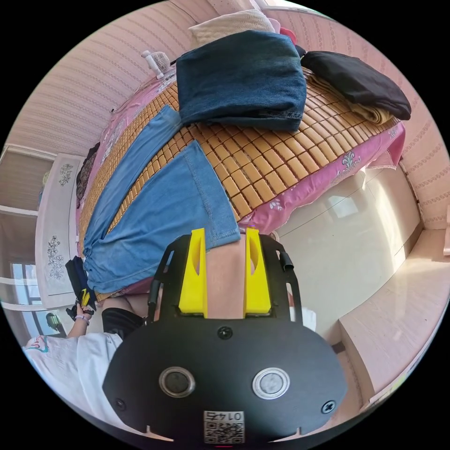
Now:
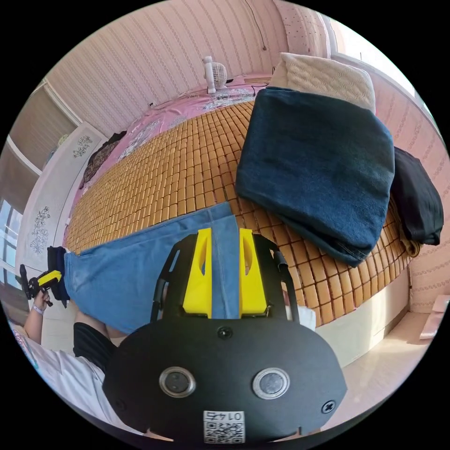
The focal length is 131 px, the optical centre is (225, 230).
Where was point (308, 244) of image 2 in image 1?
[245, 131]
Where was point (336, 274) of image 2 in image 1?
[280, 142]
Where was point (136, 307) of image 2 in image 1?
[138, 247]
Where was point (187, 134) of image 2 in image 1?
[148, 114]
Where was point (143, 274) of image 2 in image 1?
[138, 217]
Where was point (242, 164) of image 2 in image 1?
[181, 106]
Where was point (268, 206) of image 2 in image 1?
[200, 117]
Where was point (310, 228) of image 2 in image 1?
[233, 114]
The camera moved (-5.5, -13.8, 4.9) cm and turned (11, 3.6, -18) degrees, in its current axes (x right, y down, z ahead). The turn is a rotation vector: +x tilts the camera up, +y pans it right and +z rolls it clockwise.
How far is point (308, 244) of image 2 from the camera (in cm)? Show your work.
In image 1: (245, 131)
Lens distortion: too large to triangulate
Estimated depth ≈ 17.5 cm
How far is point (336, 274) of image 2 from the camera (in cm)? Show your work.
In image 1: (280, 142)
Lens distortion: too large to triangulate
Estimated depth ≈ 14.8 cm
